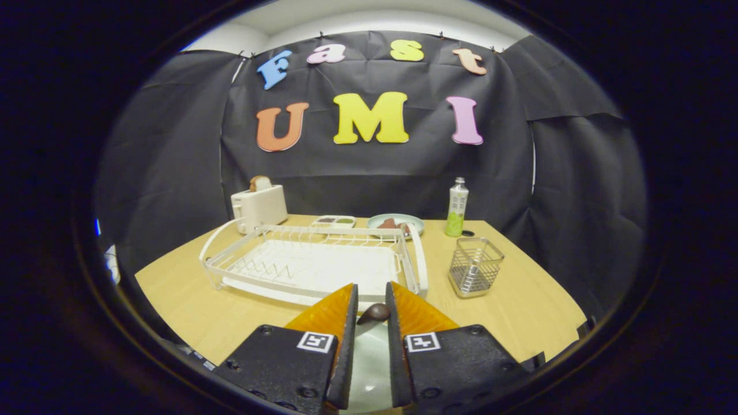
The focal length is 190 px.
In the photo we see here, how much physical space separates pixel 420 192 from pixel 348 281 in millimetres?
595

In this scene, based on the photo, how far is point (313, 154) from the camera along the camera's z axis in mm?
769

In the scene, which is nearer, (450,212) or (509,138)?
(450,212)

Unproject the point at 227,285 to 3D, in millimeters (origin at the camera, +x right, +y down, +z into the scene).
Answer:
(-293, 165, 252)

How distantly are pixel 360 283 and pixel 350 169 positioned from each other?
0.60 meters

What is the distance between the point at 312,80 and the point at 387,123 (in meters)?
0.49

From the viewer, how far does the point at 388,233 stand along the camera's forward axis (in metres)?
0.43

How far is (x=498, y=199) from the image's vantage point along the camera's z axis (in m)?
0.78

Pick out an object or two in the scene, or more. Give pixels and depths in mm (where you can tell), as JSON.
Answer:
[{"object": "white toaster", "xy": [259, 207], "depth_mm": 523}, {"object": "small divided tray", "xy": [333, 221], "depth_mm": 681}, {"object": "white dish rack", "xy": [311, 259], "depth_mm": 395}, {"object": "green bottle", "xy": [457, 207], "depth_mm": 532}, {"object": "pale green plate", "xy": [369, 363]}, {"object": "dark brown spoon", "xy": [375, 313], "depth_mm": 102}]

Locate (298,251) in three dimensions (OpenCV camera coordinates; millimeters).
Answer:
(-187, 110, 427)

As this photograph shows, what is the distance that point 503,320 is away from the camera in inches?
7.61

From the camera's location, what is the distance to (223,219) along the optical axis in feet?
2.65

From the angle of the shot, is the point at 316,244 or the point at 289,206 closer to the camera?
the point at 316,244

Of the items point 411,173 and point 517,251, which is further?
point 411,173

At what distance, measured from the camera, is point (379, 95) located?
2.242 feet

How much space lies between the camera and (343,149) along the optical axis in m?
0.76

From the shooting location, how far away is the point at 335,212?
841mm

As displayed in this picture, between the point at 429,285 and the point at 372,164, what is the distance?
2.015 ft
